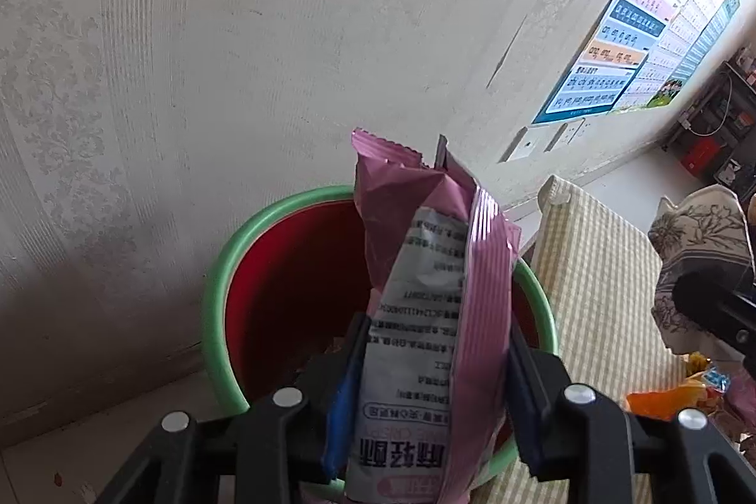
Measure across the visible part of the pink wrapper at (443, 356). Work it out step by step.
Actual span ≈ 3.7 cm
Endpoints: (366, 350), (506, 361)
Apparent span = √((506 - 366)² + (361 - 350)²) = 140 px
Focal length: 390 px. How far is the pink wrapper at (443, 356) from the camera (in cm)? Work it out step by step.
Distance from the camera = focal length × actual span / apparent span = 390 × 3.7 / 140 = 10.3 cm
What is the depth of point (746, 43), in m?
1.718
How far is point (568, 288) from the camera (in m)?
0.368
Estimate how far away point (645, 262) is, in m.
0.454
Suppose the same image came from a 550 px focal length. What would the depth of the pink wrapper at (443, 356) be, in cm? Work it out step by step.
Distance from the camera = focal length × actual span / apparent span = 550 × 3.7 / 140 = 14.5 cm
